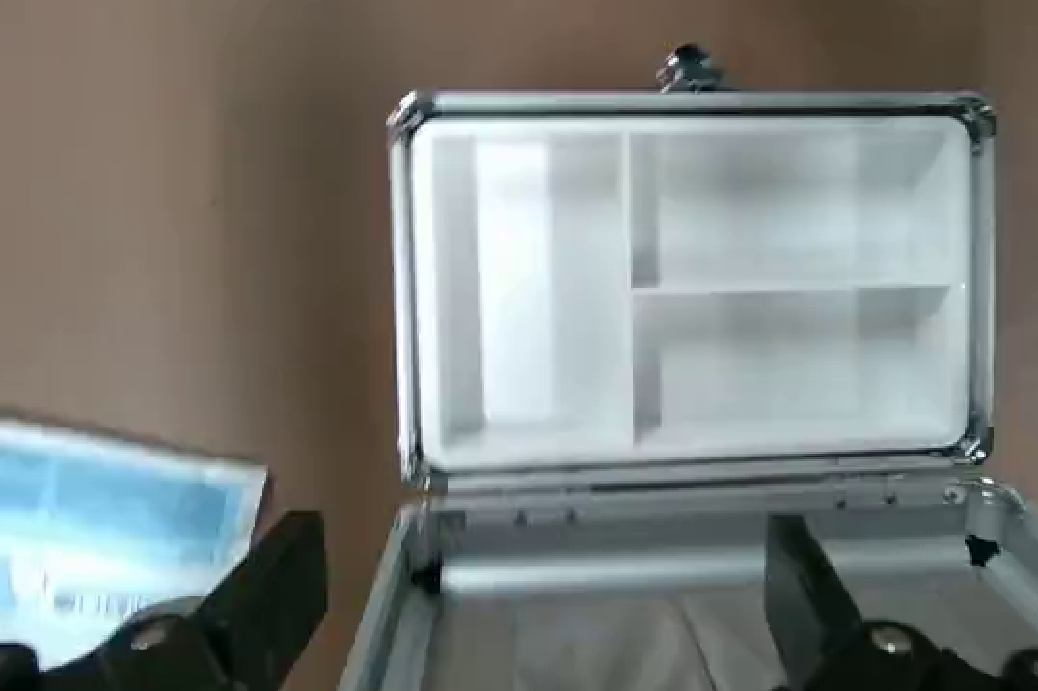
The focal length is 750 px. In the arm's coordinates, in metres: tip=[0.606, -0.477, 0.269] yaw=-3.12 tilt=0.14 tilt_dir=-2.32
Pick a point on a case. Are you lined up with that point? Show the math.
Case: at (695, 305)
Spot straight below the gripper: (540, 382)
Offset right in the picture ~ 0.071 m
Offset up in the picture ~ 0.034 m
Picture right, in the arm's axes = (cos(yaw), sin(yaw)) = (cos(-3.12), sin(-3.12)) = (-1.000, -0.022)
Picture up, in the arm's axes = (-sin(yaw), cos(yaw)) = (0.022, -1.000)
Move = offset right * picture right + offset up * picture up = 0.071 * (-1.000, -0.022) + 0.034 * (0.022, -1.000) = (-0.070, -0.036) m
New position = tip + move = (0.606, -0.477) + (-0.070, -0.036) = (0.536, -0.513) m
Length of the move = sqrt((-0.070)**2 + (-0.036)**2) = 0.079 m
Lined up (within 0.02 m)? 0.079 >= 0.02, so no
